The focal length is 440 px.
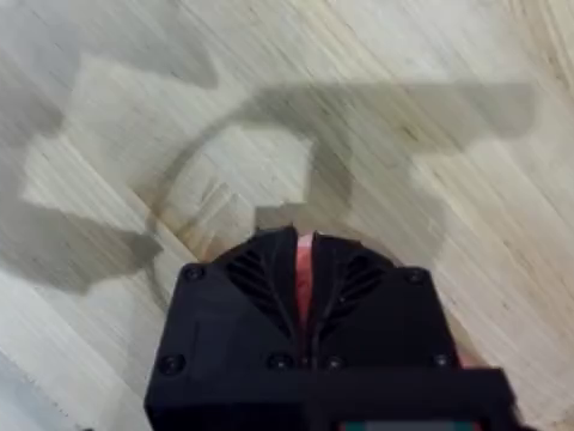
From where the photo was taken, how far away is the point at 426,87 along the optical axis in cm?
24.4

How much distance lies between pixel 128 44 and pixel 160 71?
0.023m

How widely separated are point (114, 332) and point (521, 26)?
30.2 centimetres

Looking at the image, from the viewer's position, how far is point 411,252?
26.1cm

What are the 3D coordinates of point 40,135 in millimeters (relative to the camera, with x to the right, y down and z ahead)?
(-146, -47, 263)

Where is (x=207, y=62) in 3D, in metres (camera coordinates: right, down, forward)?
(-0.045, -0.087, 0.249)

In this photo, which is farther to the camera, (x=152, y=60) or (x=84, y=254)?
(x=84, y=254)

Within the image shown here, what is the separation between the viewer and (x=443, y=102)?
0.245m

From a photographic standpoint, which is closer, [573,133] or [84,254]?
[573,133]

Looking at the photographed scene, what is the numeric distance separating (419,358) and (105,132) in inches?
8.49

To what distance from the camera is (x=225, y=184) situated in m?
0.261

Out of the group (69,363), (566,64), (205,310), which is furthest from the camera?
(69,363)

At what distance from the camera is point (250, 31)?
24.5 cm

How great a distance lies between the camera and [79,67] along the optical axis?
0.834ft

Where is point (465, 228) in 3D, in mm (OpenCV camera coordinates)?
(106, 7, 257)

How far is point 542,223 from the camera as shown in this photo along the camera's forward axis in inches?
9.98

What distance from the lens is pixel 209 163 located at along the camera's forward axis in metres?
0.259

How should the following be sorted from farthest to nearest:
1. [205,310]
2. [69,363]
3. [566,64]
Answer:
[69,363], [566,64], [205,310]

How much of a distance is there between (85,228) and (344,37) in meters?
0.191

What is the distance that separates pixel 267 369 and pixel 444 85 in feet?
0.628

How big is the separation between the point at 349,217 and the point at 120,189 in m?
0.138

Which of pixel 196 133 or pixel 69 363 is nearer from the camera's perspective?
pixel 196 133

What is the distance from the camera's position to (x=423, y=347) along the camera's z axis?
0.133 m
